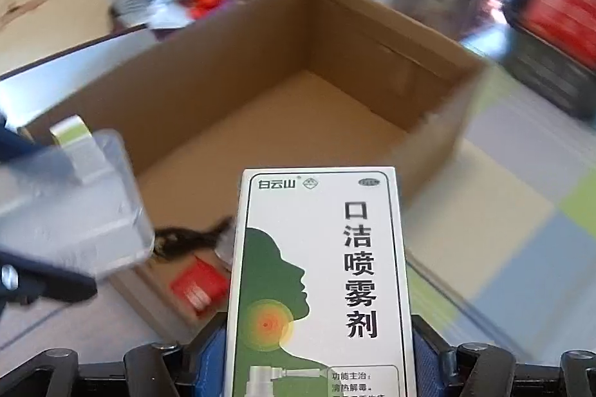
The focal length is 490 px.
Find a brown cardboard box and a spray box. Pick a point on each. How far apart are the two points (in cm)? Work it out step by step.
Brown cardboard box: at (310, 73), depth ~ 55.0 cm
Spray box: at (320, 369), depth ~ 11.6 cm
Offset in the image plane ~ 20.0 cm
Depth offset = 55.0 - 11.6 = 43.4 cm
Distance = sqrt(offset in the image plane**2 + depth offset**2) = sqrt(20.0**2 + 43.4**2) = 47.8 cm
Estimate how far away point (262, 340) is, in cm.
12.2
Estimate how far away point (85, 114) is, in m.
0.344
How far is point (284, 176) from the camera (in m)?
0.155
